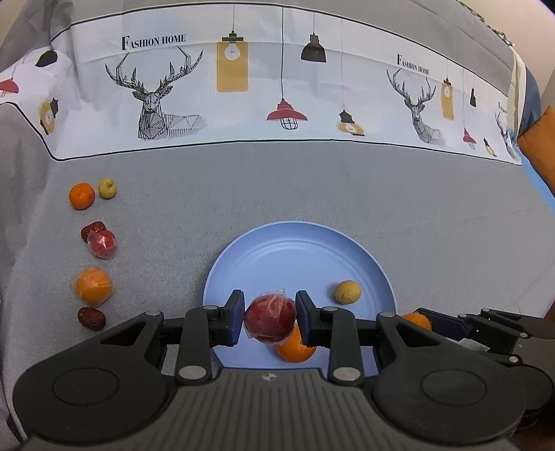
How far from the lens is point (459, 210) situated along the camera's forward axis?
424mm

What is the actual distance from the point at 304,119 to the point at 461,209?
36.2cm

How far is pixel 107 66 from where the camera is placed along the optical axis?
352mm

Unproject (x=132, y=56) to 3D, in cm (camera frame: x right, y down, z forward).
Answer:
(-27.2, -32.5, 36.6)

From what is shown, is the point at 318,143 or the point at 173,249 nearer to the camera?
the point at 173,249

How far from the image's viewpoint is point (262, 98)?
1.528ft

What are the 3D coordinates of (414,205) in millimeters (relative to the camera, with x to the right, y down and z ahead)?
(234, -35, 403)

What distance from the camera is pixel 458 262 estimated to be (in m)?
0.342

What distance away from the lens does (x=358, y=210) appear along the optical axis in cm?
36.9

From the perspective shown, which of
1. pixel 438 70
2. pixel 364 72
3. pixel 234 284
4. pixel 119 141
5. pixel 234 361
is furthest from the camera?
pixel 438 70

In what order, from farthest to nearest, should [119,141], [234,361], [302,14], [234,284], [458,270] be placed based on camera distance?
[302,14], [119,141], [458,270], [234,284], [234,361]

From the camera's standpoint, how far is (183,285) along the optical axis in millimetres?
257

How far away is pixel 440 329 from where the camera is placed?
0.180 metres

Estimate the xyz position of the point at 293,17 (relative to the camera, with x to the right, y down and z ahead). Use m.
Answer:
(0.036, -0.426, 0.410)

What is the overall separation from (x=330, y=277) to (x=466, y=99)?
801 millimetres

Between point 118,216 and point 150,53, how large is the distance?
332 mm

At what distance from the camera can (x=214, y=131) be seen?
426 mm

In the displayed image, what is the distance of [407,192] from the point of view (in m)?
0.419

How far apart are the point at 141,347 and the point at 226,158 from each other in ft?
1.169

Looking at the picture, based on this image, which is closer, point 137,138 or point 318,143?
point 137,138

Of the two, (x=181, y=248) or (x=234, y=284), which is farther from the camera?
(x=181, y=248)

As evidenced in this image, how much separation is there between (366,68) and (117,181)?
1.832 ft

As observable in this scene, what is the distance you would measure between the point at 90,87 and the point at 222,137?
30.2 centimetres
